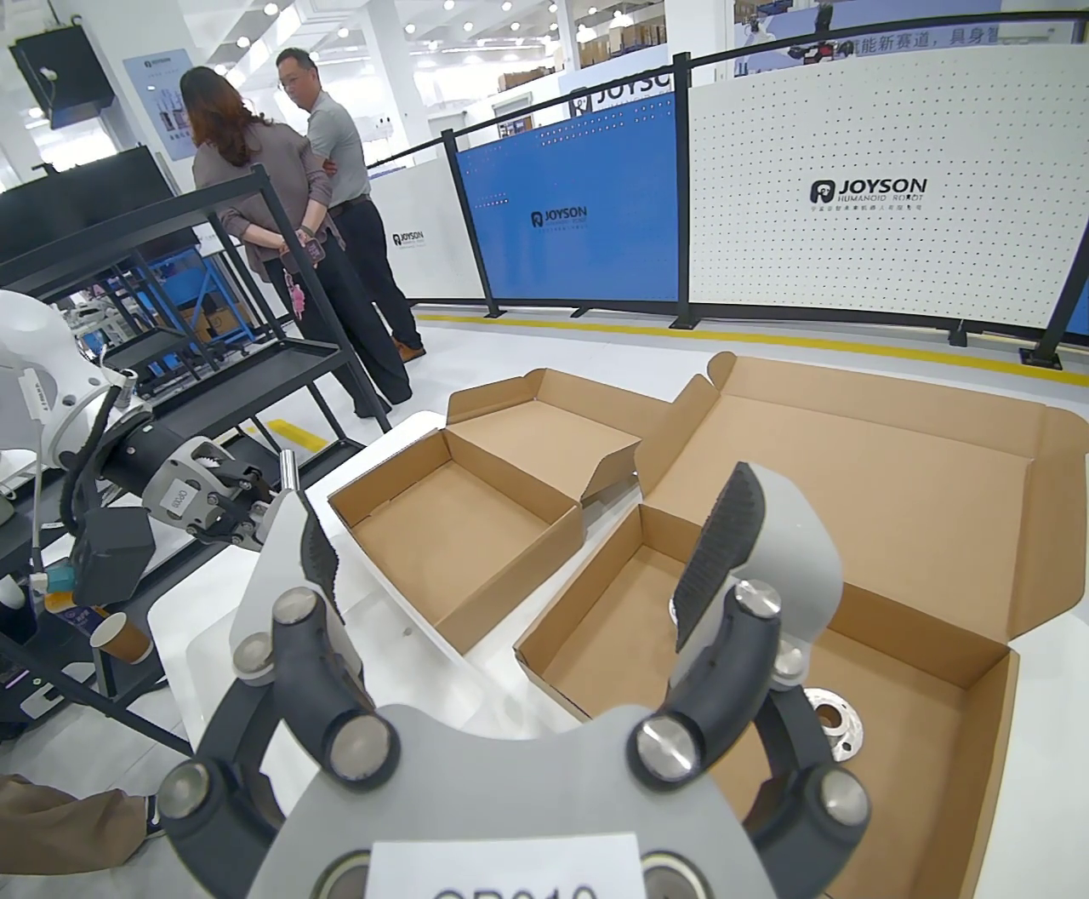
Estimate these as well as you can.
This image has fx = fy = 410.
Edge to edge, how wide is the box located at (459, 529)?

21.3 cm

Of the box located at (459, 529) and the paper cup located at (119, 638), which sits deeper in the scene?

the paper cup

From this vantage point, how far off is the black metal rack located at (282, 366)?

82.1 cm

